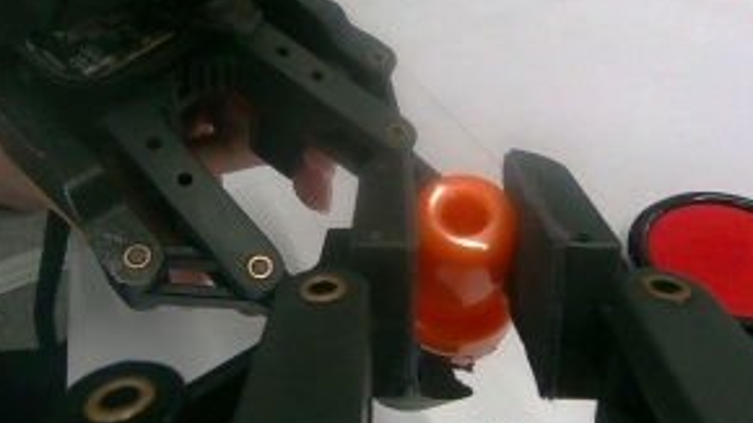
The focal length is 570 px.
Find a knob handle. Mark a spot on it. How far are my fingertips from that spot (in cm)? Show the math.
Where the fingertips would meet: pixel (453, 200), depth: about 11.2 cm
Knob handle: pixel (463, 229), depth: about 9.0 cm
Forward = object depth - fingertip depth = 9.0 - 11.2 = -2.2 cm
Right of the fingertips: about 0.0 cm
Down from the fingertips: about 0.3 cm
Distance = sqrt(forward^2 + right^2 + down^2) = sqrt((-2.2)^2 + 0.0^2 + 0.3^2) = 2.2 cm
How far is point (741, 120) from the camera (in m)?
0.285
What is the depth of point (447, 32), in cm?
39.3
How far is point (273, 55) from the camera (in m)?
0.133
